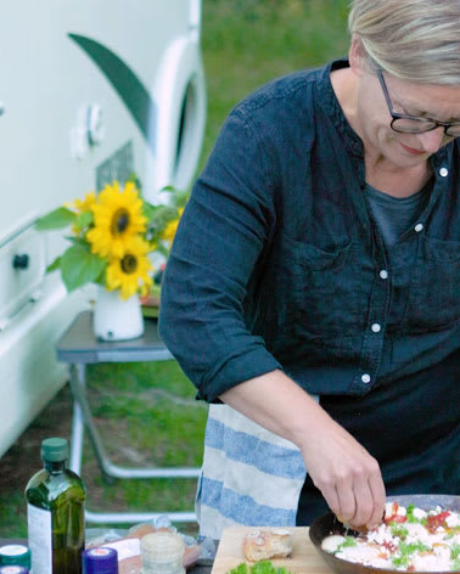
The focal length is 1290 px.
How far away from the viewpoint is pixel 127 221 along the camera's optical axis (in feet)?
14.1

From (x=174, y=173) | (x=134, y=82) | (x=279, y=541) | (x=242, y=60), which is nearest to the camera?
(x=279, y=541)

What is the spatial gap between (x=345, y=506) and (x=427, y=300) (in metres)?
0.59

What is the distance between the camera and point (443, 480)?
2.71 meters

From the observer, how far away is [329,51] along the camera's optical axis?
11253 mm

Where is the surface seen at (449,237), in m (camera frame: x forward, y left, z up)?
(2.49, -0.43, 0.10)

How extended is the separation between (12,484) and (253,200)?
286cm

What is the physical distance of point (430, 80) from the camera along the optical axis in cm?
206

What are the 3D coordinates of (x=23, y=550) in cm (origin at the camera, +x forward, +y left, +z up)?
(205, 33, -42)

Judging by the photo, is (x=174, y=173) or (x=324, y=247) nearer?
(x=324, y=247)

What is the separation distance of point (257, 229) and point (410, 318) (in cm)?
38

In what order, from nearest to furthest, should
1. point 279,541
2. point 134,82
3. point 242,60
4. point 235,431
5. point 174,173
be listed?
point 279,541 → point 235,431 → point 134,82 → point 174,173 → point 242,60

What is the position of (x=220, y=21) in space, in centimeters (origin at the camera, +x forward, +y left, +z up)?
(1232, 8, 251)

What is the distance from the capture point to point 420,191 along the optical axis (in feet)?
8.20

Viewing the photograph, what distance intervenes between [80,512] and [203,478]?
0.73m

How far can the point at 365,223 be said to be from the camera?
2.43 metres

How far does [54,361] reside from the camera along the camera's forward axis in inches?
176

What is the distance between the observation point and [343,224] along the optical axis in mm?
2440

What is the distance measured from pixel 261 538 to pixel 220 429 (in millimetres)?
490

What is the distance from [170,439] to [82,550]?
3.37 metres

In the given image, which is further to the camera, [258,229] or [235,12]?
[235,12]

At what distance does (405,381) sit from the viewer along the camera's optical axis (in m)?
2.60
